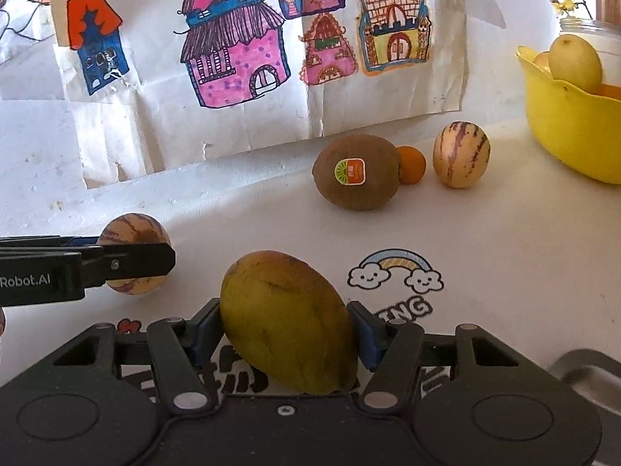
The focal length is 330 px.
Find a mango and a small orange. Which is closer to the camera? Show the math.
Mango: at (286, 320), depth ≈ 10.8 cm
Small orange: at (413, 163), depth ≈ 24.3 cm
Depths: 10.8 < 24.3
Answer: mango
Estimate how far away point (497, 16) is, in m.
0.246
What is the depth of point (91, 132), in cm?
20.7
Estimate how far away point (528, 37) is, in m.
0.263
